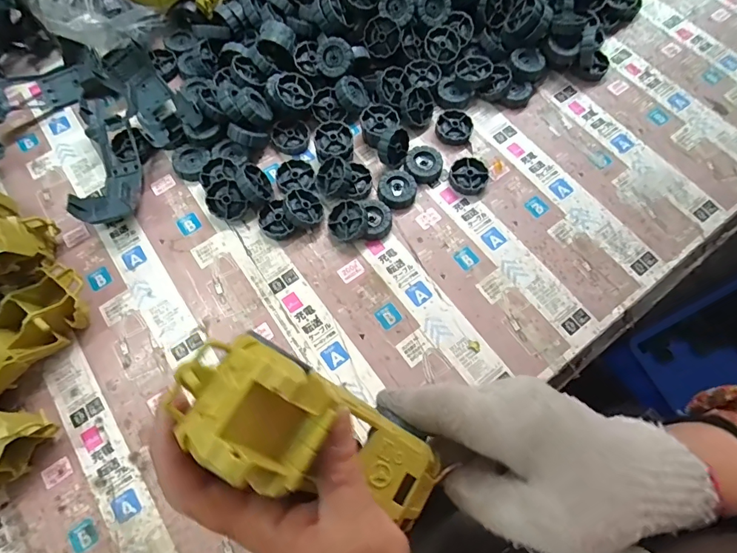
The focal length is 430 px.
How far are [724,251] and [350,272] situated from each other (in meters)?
1.105

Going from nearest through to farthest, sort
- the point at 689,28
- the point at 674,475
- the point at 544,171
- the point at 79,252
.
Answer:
1. the point at 674,475
2. the point at 79,252
3. the point at 544,171
4. the point at 689,28

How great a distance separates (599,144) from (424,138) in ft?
0.614

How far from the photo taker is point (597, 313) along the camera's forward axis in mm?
398

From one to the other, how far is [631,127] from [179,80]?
50.2cm

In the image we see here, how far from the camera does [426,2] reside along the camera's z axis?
0.460m

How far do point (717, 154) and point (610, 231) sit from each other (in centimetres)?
14.9

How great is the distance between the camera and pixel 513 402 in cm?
24.1

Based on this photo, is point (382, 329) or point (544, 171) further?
point (544, 171)

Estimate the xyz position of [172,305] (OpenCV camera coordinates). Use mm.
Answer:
(-181, 26, 393)

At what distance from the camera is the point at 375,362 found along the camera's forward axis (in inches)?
14.86

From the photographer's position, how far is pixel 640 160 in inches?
17.94

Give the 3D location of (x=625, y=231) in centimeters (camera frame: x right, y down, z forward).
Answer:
(25.2, -4.4, 42.6)

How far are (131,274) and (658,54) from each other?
624 millimetres

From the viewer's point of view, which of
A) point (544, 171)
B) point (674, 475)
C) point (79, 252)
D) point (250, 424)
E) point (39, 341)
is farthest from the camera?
point (544, 171)

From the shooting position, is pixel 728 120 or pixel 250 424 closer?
pixel 250 424

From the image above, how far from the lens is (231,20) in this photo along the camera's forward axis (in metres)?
0.473

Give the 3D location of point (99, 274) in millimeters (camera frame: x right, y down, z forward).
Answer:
(-255, -2, 403)

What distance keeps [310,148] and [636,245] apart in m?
0.341

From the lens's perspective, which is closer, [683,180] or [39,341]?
[39,341]

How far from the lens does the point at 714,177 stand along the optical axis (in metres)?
0.443

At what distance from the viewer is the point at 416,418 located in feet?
0.868

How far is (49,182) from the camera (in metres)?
0.438
